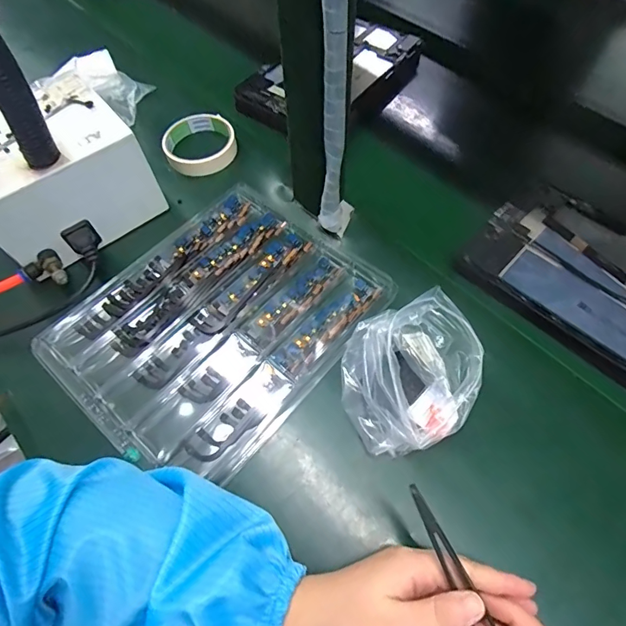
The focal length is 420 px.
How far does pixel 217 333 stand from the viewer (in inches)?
15.58

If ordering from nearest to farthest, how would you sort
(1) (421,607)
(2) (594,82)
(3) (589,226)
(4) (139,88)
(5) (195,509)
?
(1) (421,607)
(5) (195,509)
(3) (589,226)
(4) (139,88)
(2) (594,82)

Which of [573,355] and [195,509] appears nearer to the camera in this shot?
[195,509]

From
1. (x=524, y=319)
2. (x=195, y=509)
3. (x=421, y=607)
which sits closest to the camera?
(x=421, y=607)

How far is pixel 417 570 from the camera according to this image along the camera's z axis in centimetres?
25.1

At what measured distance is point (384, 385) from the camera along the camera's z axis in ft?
1.054

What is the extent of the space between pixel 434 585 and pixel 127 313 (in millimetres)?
333

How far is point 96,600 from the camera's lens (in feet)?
0.825

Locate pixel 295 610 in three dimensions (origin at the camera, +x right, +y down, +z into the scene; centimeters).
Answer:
(-1.0, 18.0, 25.4)

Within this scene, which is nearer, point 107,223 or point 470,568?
point 470,568

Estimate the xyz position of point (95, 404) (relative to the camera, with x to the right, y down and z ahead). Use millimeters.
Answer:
(-186, 78, 359)

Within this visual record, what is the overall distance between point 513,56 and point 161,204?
761 millimetres

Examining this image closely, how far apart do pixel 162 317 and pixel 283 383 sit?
0.440ft

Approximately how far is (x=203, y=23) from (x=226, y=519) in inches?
40.42

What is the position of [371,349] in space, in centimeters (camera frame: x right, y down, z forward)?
(4.6, 2.8, 32.7)

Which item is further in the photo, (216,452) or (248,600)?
(216,452)

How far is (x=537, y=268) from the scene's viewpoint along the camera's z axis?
0.407m

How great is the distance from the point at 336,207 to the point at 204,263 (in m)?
0.147

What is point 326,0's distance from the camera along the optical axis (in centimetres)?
27.3

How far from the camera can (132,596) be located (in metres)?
0.255

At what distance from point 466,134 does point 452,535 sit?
847 millimetres

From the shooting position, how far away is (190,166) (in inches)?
19.81

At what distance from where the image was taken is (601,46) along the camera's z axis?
74.0 cm
